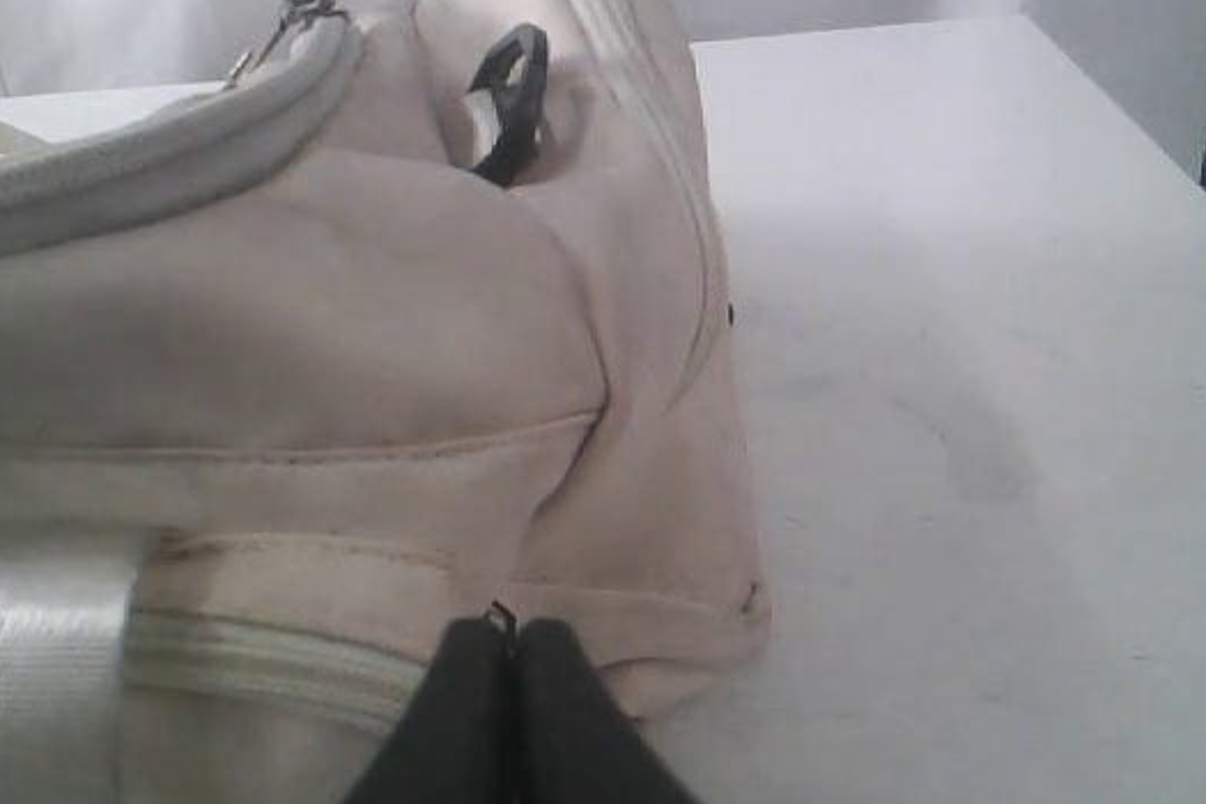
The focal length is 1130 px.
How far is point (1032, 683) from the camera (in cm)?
30.5
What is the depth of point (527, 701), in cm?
9.8
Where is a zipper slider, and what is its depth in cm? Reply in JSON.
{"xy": [299, 14], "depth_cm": 24.8}
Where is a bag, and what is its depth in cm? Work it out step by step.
Pixel: (203, 400)
Edges: (71, 145), (334, 789)
Apparent size = sqrt((334 - 71)^2 + (789 - 145)^2) = 696 px
True size ≈ 9.8 cm
Depth = focal length * true size / apparent size = 1130 * 9.8 / 696 = 15.9 cm
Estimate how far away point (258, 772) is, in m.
0.163
